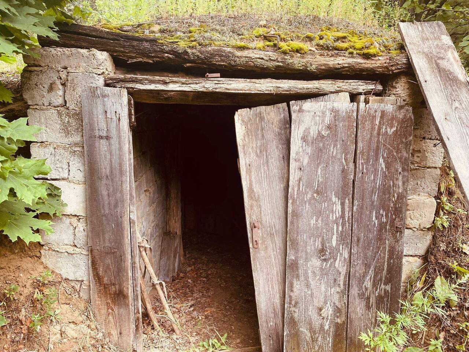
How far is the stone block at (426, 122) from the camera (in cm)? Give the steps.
Edge pixels: (425, 107), (425, 139)
Actual size: about 22.5 cm
Size in the image = 139 - 107 = 32 px
Focal length: about 290 px
Distance from the camera = focal length * actual size / size in the image = 290 * 22.5 / 32 = 203.9 cm
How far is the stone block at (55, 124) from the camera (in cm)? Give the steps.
Edge pixels: (28, 123), (82, 126)
Actual size: about 38.6 cm
Size in the image = sqrt((82 - 28)^2 + (126 - 123)^2) = 54 px
Distance from the camera = focal length * actual size / size in the image = 290 * 38.6 / 54 = 207.3 cm
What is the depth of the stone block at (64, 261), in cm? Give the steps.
Edge pixels: (41, 259), (89, 268)
Actual size: about 36.9 cm
Size in the image = sqrt((89 - 41)^2 + (268 - 259)^2) = 49 px
Distance from the camera = focal length * actual size / size in the image = 290 * 36.9 / 49 = 218.4 cm
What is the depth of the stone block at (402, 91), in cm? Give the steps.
Edge pixels: (383, 92), (422, 92)
Actual size: about 27.3 cm
Size in the image = 422 - 383 = 39 px
Distance from the camera = focal length * actual size / size in the image = 290 * 27.3 / 39 = 203.0 cm
